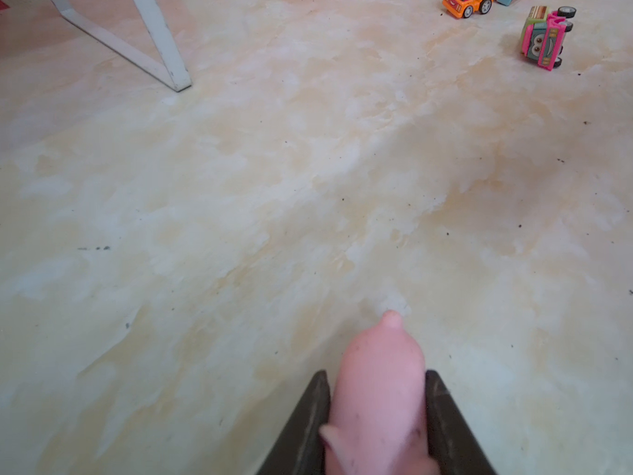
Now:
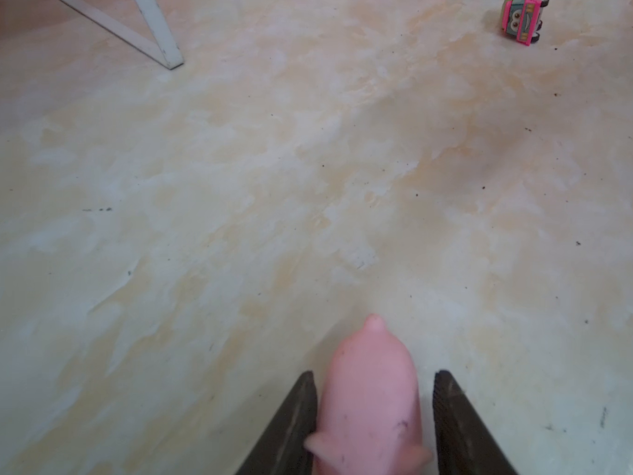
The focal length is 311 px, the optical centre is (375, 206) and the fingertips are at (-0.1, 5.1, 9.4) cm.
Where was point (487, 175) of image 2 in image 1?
[523, 212]
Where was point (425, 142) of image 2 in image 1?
[451, 173]
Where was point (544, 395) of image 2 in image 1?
out of view
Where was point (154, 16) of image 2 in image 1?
[162, 36]
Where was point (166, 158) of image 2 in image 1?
[172, 189]
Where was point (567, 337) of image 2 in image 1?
out of view
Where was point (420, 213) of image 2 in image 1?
[453, 255]
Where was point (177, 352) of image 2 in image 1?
[181, 427]
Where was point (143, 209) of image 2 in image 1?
[144, 248]
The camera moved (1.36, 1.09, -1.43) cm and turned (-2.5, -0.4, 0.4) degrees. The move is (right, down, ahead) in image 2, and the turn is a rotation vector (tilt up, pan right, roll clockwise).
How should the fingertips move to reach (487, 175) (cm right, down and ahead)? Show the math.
In image 1: (523, 212)
Lens distortion: small
Corrected for the turn = (523, 212) rotated by (2.5, 0.4, -0.4) degrees = (526, 197)
Disparity in x = 526 − 487 = 39 px
Pixels from centre = 526 − 375 = 151 px
Depth = (focal length × move right − pixels from centre × move ahead) ÷ disparity = (311 × 1.36 − 151 × (-1.43)) ÷ 39 = (422.96 − (-215.93)) ÷ 39 = 638.89 ÷ 39 = 16.4 cm
Right of the camera = (x − centre x) × depth ÷ focal length = (487 − 375) × 16.4 ÷ 311 = 5.9 cm
Down from the camera = (y − centre y) × depth ÷ focal length = (175 − 206) × 16.4 ÷ 311 = -1.6 cm
From the fingertips = (right, down, depth) − fingertips = (5.9, -1.6, 16.4) − (-0.1, 5.1, 9.4) = (6.0, -6.7, 7.0) cm
Would the fingertips close on that exact spot? no
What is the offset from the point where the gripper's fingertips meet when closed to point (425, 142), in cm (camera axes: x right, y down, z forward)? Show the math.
In image 1: (451, 173)
Lens distortion: small
Corrected for the turn = (451, 173) rotated by (2.5, 0.4, -0.4) degrees = (453, 159)
Disparity in x = 453 − 425 = 28 px
Pixels from centre = 453 − 375 = 78 px
Depth = (focal length × move right − pixels from centre × move ahead) ÷ disparity = (311 × 1.36 − 78 × (-1.43)) ÷ 28 = (422.96 − (-111.54)) ÷ 28 = 534.5 ÷ 28 = 19.1 cm
Right of the camera ≈ 3.0 cm
Down from the camera ≈ -3.7 cm
From the fingertips = (right, down, depth) − fingertips = (3.0, -3.7, 19.1) − (-0.1, 5.1, 9.4) = (3.1, -8.8, 9.7) cm
Would the fingertips close on that exact spot? no
